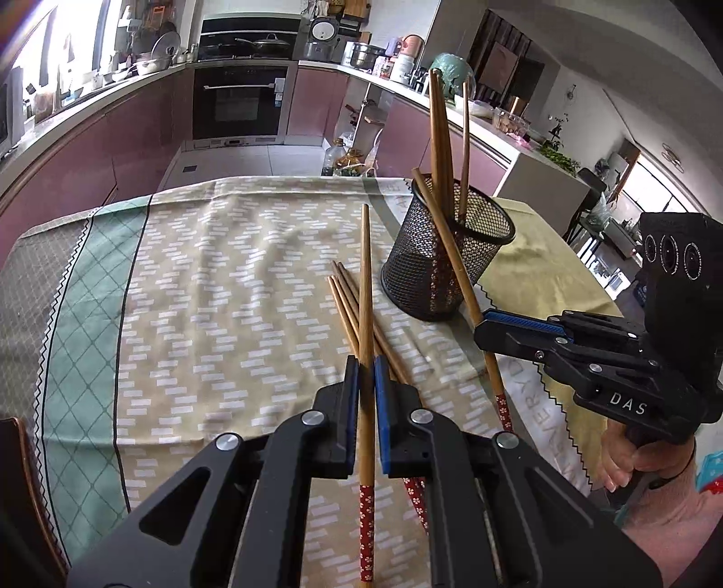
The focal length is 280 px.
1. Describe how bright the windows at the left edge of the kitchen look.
Very bright, overexposed
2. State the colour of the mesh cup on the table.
Black
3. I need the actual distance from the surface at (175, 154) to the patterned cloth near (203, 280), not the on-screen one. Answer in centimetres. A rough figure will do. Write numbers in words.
two hundred twenty-one centimetres
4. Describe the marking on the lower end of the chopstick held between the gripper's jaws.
Small white flowers on red
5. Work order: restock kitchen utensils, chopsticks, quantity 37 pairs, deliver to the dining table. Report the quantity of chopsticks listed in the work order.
The work order lists 37 pairs of chopsticks.
